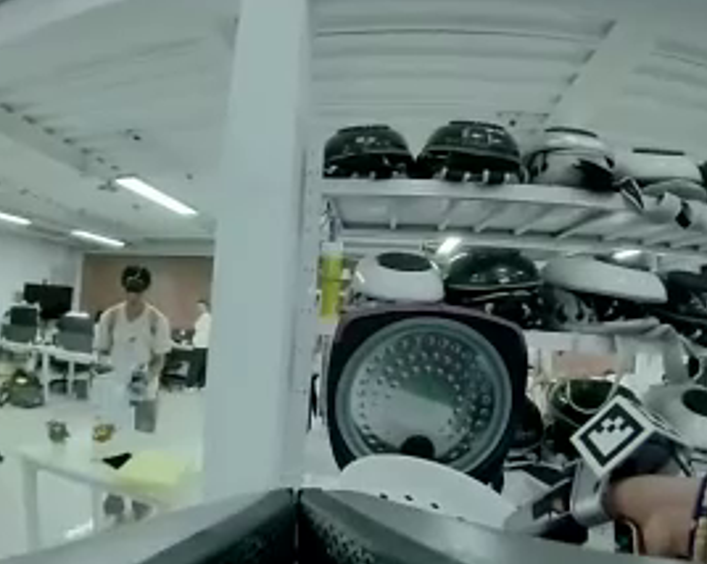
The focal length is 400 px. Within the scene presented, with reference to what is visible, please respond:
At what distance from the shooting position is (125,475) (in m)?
1.292

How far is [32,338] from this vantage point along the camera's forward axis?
14.229 feet

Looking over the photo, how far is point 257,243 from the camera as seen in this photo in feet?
3.558

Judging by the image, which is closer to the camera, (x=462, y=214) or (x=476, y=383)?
(x=476, y=383)

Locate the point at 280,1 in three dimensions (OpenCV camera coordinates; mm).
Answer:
(-212, -938, 1167)

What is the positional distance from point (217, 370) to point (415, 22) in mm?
1878

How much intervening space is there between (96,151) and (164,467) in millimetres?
3233

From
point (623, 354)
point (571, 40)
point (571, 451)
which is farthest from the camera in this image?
point (571, 40)

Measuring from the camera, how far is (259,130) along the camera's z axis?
3.673ft

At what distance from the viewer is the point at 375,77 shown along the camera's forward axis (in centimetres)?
235.9

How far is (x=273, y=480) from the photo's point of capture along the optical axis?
103.4 centimetres

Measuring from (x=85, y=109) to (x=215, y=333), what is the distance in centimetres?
260.9

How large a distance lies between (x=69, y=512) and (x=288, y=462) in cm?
213.8

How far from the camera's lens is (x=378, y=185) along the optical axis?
1194 millimetres

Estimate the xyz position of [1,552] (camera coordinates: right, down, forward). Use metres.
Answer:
(-1.952, 1.554, 1.445)

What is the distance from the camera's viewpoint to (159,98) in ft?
8.111

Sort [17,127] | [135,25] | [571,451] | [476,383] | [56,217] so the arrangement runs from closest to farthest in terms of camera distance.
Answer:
1. [476,383]
2. [571,451]
3. [135,25]
4. [17,127]
5. [56,217]

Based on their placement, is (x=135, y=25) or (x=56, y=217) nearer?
(x=135, y=25)

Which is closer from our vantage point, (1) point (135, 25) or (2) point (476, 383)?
(2) point (476, 383)

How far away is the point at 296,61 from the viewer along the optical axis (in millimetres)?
1136

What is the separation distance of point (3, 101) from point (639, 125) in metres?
4.643

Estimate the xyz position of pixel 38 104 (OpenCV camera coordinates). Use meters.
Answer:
(-2.303, -1.395, 2.308)

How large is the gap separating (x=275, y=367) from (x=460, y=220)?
0.991m
